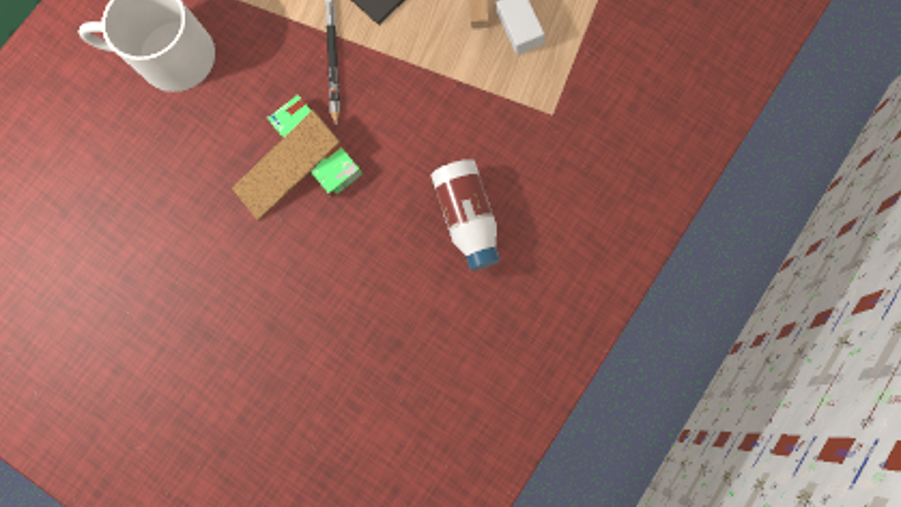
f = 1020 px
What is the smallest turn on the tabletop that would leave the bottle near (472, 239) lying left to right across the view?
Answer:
72°
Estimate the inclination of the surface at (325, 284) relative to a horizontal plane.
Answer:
0°
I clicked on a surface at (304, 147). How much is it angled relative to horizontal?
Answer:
18°
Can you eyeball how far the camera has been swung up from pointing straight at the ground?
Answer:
10°
